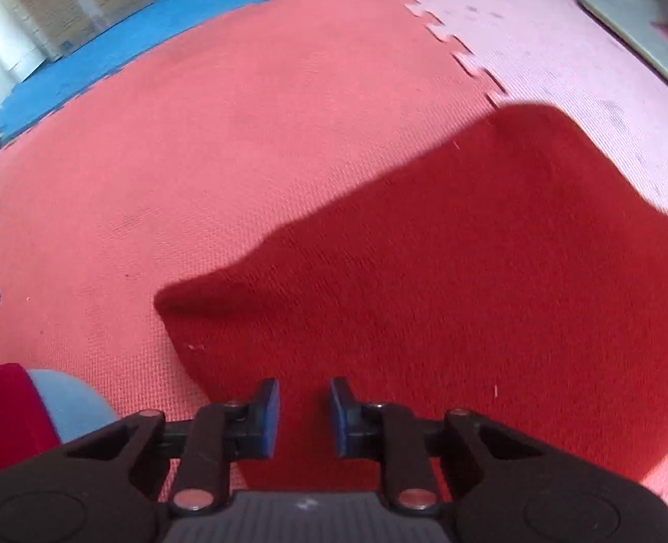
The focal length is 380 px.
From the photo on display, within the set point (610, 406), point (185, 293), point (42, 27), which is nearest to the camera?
point (610, 406)

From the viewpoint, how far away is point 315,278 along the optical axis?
21.6 centimetres

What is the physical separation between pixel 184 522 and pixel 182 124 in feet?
1.672

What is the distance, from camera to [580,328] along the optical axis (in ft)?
0.595

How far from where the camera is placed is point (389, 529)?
0.048 meters

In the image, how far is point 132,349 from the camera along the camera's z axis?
13.00 inches

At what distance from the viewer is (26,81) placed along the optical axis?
0.712 metres

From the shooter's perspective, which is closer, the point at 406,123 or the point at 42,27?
the point at 406,123

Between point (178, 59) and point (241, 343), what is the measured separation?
1.893ft

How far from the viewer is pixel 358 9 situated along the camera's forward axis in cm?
50.9

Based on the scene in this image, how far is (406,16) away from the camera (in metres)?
0.479

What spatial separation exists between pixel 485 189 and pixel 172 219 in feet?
1.037

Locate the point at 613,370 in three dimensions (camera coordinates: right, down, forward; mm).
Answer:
(160, 52, 167)

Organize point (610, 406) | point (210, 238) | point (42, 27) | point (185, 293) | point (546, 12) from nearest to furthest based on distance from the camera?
1. point (610, 406)
2. point (185, 293)
3. point (210, 238)
4. point (546, 12)
5. point (42, 27)

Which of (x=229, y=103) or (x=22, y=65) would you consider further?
(x=22, y=65)

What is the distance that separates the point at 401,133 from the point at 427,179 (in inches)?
6.48

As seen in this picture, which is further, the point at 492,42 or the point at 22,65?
the point at 22,65

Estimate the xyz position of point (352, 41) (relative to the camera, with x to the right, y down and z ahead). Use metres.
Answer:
(0.032, -0.327, 0.468)

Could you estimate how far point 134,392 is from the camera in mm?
309

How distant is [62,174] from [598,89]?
79.9 cm

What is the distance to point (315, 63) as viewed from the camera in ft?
1.505

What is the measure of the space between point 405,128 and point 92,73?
717 mm

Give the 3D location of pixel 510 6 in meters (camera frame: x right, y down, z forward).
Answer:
(0.298, -0.439, 0.462)
